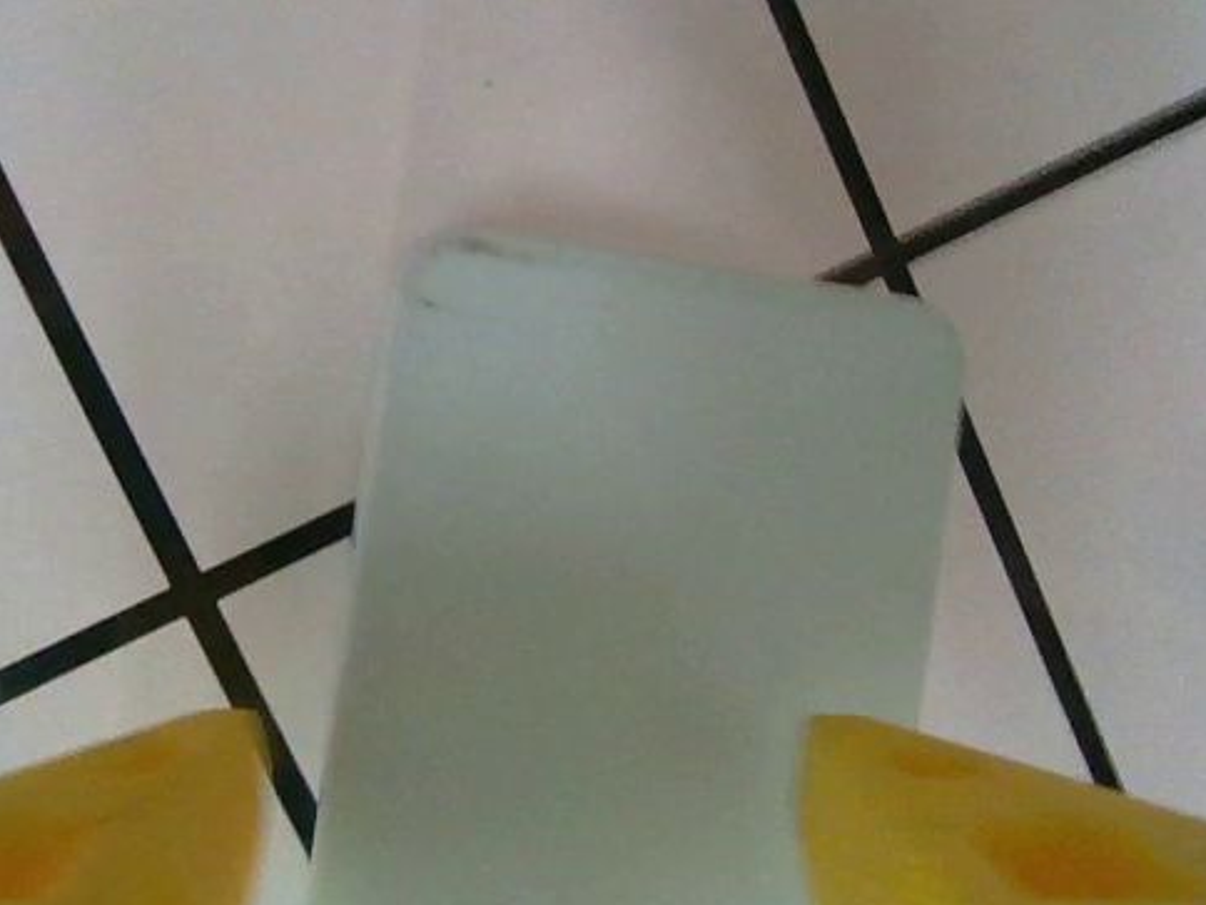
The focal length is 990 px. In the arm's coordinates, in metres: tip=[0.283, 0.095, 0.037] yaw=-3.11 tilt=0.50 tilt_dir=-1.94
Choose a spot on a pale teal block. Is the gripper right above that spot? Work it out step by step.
Pale teal block: pixel (641, 619)
Going straight down, the gripper lands at: (508, 731)
Gap right in the image ≈ 0.016 m
Gap up in the image ≈ 0.010 m
Image right, in the arm's axes = (cos(yaw), sin(yaw)) = (cos(-3.11), sin(-3.11)) = (-1.000, -0.032)
Image up, in the arm's axes = (-sin(yaw), cos(yaw)) = (0.032, -1.000)
Move = gap right · image right + gap up · image up = 0.016 · (-1.000, -0.032) + 0.010 · (0.032, -1.000) = (-0.016, -0.011) m
Target = tip + move = (0.283, 0.095) + (-0.016, -0.011) = (0.267, 0.084) m
Distance to move = √((-0.016)² + (-0.011)²) = 0.019 m
Lined up (within 0.02 m)? 0.019 < 0.02, so yes
